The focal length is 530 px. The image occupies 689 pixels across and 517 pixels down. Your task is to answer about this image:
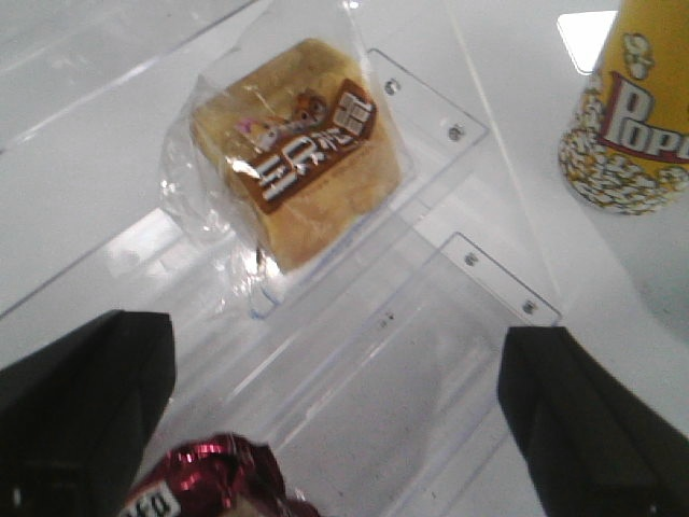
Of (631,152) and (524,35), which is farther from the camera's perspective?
(524,35)

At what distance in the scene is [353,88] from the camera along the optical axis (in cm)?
20.6

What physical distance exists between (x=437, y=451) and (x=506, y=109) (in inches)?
10.60

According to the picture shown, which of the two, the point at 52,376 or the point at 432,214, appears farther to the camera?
the point at 432,214

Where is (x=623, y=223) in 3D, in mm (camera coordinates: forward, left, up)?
(374, -196, 8)

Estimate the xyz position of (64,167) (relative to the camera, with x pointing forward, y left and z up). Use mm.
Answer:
(394, 208, 50)

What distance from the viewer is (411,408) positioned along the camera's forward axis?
0.310 m

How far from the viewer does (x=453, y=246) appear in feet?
1.192

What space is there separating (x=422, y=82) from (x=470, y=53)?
5.7cm

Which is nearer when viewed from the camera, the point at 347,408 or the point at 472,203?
the point at 347,408

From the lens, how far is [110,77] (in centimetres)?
43.9

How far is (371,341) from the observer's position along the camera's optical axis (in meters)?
0.330

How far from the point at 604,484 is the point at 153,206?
0.356 metres

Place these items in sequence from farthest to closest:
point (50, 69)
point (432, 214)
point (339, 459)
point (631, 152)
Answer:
1. point (50, 69)
2. point (432, 214)
3. point (631, 152)
4. point (339, 459)

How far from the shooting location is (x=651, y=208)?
356mm

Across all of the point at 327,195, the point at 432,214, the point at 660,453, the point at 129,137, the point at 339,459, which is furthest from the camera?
the point at 129,137

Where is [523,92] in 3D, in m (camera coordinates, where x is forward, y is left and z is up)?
(0.436, -0.146, 0.117)

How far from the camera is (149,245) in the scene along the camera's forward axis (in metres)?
0.361

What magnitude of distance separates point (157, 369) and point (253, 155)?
0.370 feet

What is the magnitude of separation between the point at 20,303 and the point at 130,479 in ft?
1.012

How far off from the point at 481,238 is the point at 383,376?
0.391 feet

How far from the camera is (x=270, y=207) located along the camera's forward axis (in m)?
0.194

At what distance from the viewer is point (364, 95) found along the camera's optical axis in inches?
8.11
